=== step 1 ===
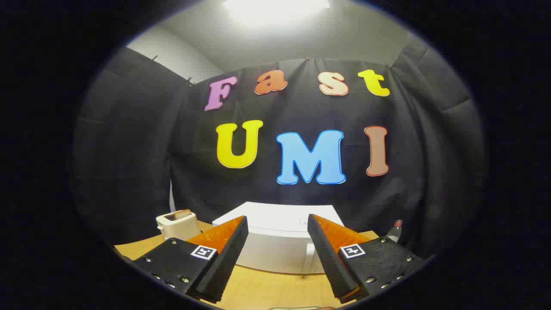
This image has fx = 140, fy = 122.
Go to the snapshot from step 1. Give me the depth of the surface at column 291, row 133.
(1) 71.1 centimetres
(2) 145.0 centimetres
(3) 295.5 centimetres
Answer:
1
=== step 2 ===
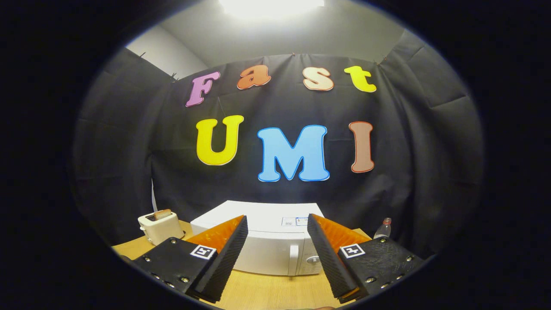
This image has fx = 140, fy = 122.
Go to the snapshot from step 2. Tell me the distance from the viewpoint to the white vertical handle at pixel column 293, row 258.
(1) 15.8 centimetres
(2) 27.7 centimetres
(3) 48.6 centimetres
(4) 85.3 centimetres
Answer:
2
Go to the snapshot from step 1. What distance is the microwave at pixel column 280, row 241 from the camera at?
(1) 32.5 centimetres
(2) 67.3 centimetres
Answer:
1
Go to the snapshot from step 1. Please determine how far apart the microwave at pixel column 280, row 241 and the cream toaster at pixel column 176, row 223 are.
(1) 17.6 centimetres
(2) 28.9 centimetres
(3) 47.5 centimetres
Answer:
3
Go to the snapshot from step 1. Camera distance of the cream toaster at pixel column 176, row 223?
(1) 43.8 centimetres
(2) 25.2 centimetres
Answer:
1
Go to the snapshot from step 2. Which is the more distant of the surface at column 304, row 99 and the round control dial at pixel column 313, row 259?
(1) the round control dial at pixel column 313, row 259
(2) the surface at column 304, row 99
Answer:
2
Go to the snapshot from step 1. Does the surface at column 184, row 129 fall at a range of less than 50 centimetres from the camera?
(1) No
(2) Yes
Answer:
1
